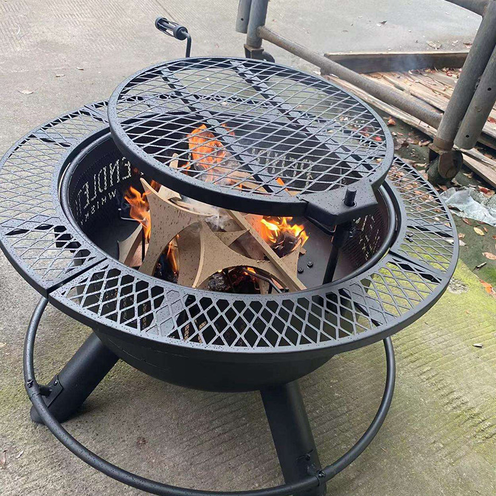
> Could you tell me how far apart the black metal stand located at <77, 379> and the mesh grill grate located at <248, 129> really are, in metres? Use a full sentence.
The segment joining the black metal stand located at <77, 379> and the mesh grill grate located at <248, 129> has a length of 0.6 meters.
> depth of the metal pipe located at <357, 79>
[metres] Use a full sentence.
The depth of the metal pipe located at <357, 79> is 2.6 meters.
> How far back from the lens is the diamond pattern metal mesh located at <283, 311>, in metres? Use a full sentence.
Along the camera's viewing axis, the diamond pattern metal mesh located at <283, 311> is 1.3 meters out.
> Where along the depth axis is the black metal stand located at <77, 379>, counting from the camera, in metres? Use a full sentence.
The distance from the camera to the black metal stand located at <77, 379> is 1.5 meters.
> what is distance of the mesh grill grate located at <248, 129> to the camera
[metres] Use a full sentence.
Looking through the camera, the mesh grill grate located at <248, 129> is about 1.4 meters away.
